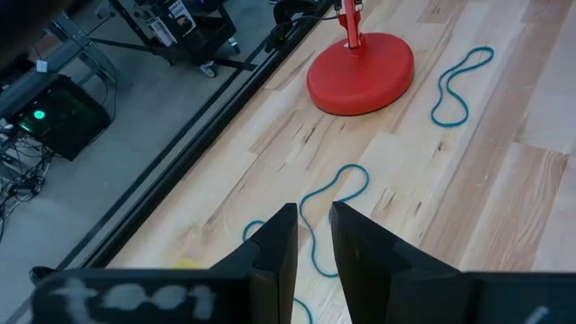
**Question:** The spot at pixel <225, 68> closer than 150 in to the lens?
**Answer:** Yes.

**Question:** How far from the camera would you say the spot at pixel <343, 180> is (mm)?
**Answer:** 332 mm.

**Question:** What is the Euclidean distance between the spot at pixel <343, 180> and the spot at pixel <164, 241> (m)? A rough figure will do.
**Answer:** 0.24 m.

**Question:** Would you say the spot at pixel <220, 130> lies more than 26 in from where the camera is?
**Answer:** No.

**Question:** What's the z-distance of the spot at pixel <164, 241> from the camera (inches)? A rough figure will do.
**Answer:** 15 in.

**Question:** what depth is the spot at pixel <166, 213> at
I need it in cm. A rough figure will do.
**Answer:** 40 cm.

